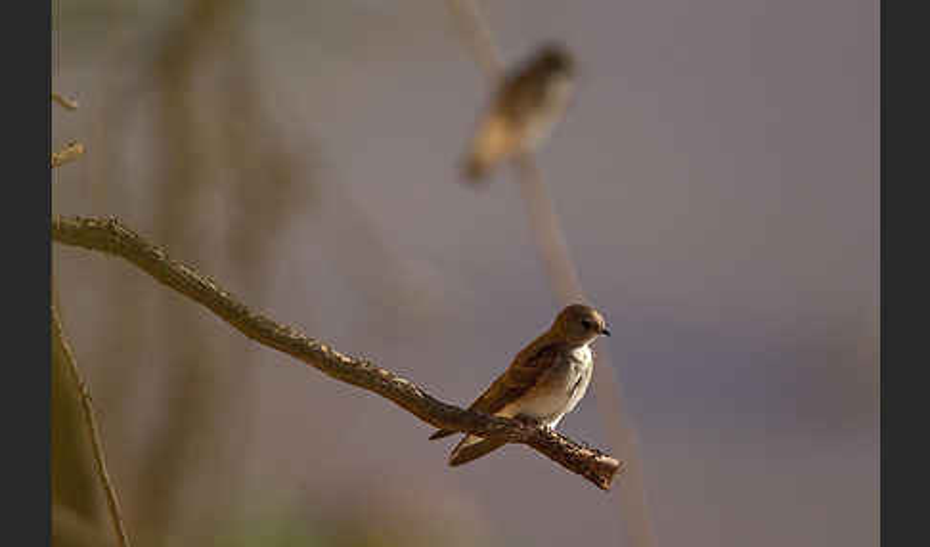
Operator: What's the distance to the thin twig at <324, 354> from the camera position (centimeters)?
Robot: Roughly 82.9cm from the viewpoint.
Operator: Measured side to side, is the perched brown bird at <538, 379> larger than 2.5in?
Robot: no
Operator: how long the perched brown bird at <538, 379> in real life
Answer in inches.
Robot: About 5.1in, I think.
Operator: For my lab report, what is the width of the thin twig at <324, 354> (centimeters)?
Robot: 1.3cm or so.
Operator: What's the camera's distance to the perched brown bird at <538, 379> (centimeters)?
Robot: 95.1cm from the camera.
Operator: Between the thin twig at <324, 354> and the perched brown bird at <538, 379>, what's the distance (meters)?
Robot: Somewhere around 0.173m.
